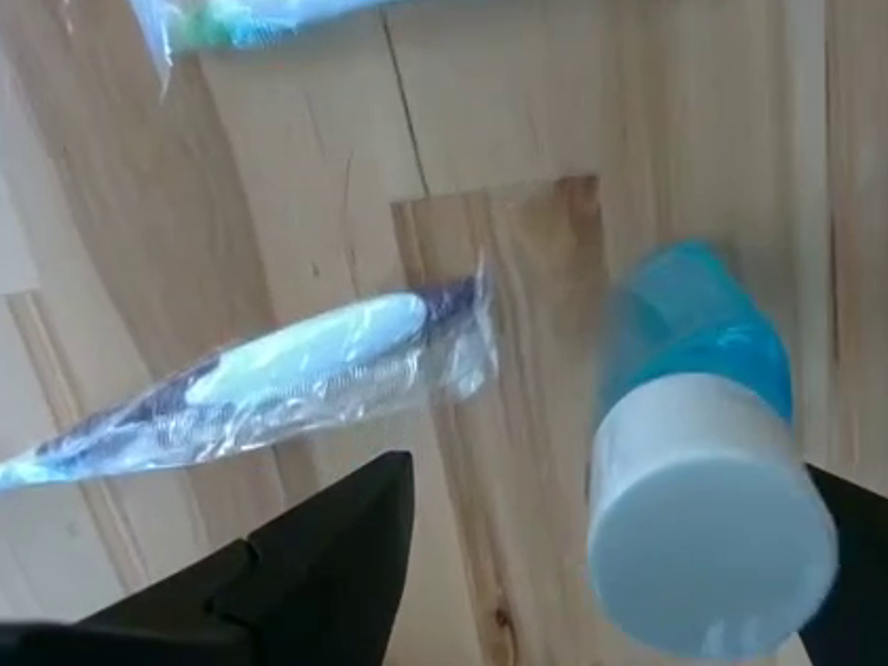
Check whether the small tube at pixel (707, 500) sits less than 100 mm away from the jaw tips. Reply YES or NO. YES
